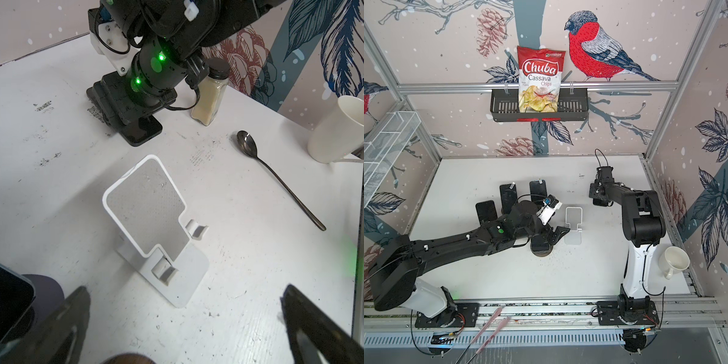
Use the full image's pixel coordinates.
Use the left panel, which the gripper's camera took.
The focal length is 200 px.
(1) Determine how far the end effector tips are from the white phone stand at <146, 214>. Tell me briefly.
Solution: approx 98 millimeters
